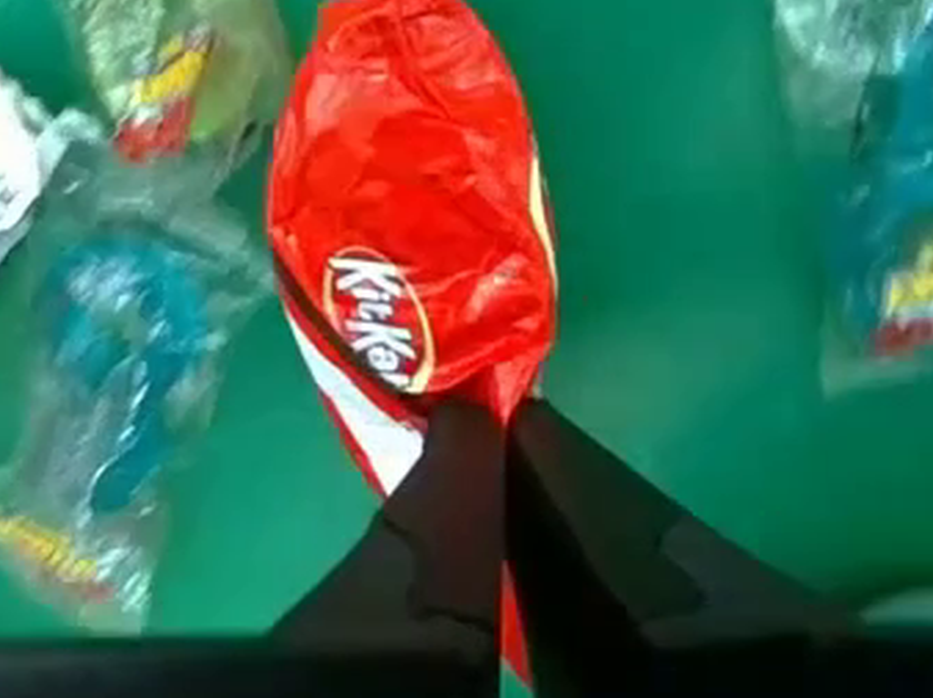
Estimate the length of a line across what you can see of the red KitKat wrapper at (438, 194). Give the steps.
Actual size ≈ 3.3 cm
Edge pixels: (269, 234), (538, 171)
Size in pixels = sqrt((538 - 269)^2 + (234 - 171)^2) = 276 px
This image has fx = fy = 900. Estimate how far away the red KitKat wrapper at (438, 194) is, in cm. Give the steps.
Depth = focal length * actual size / size in pixels = 900 * 3.3 / 276 = 10.8 cm
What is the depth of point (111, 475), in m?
0.133
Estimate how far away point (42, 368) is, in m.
0.133
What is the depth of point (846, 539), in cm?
13.4
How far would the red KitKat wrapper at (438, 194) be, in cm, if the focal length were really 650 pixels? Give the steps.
Depth = focal length * actual size / size in pixels = 650 * 3.3 / 276 = 7.8 cm
